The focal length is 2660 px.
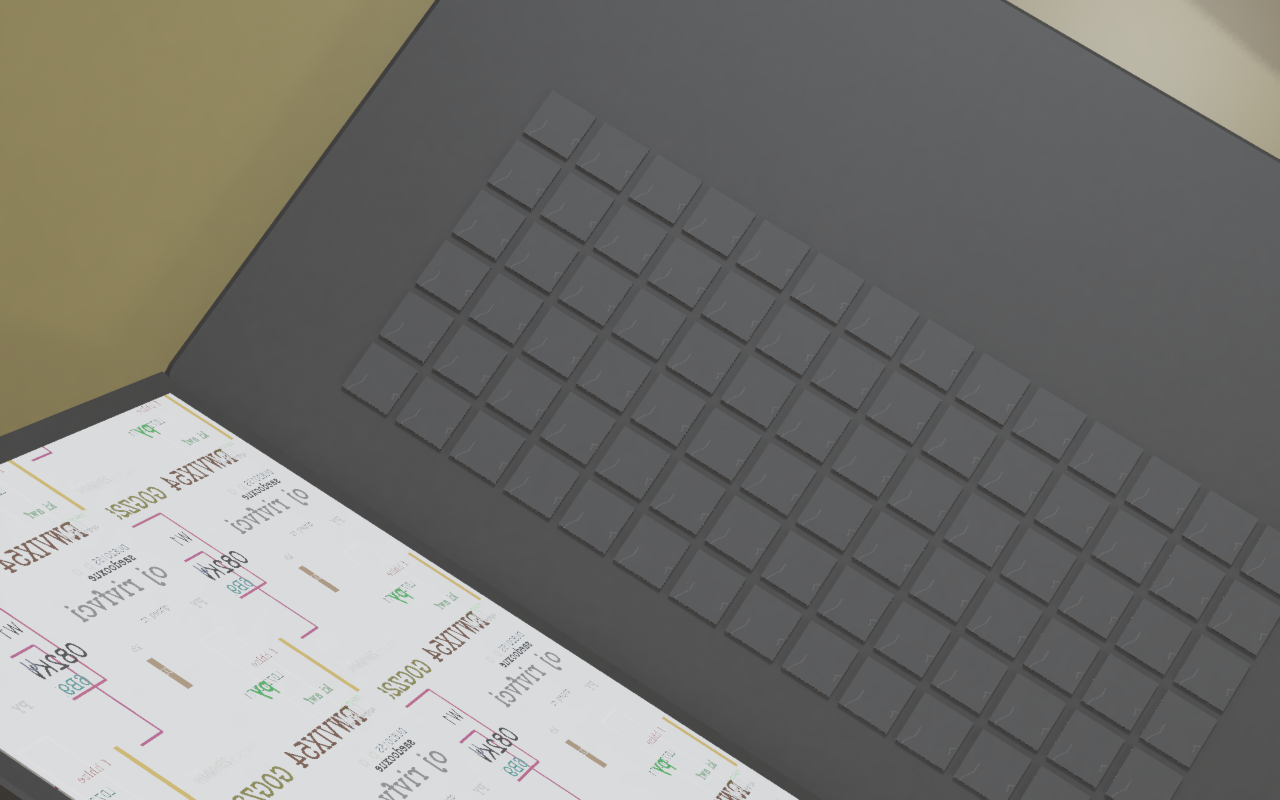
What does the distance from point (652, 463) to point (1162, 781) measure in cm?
17.0

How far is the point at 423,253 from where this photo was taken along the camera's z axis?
0.789m

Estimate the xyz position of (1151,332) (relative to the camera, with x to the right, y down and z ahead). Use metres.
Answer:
(0.150, -0.020, 0.780)

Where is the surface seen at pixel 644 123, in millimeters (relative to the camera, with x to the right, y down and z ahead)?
(1, -83, 800)

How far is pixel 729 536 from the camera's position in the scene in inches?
30.05

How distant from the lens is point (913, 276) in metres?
0.786

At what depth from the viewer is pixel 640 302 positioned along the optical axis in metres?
0.783

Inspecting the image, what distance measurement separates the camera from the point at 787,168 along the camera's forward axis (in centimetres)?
79.5

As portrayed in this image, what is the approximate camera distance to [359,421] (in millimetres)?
775

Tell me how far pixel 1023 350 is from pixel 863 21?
11.4 centimetres

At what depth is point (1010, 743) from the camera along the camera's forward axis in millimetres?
747

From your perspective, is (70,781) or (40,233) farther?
(40,233)

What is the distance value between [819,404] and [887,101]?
0.098m

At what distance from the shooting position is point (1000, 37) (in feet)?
2.646

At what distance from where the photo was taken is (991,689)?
75.0 cm

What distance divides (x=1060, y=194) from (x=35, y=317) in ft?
1.014

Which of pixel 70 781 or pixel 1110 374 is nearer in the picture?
pixel 70 781

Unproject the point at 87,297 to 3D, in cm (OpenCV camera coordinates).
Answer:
(-16.6, -3.1, 79.9)

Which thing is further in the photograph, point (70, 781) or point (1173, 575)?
point (1173, 575)

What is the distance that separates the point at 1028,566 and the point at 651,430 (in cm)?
11.5

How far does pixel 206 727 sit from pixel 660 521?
187 millimetres
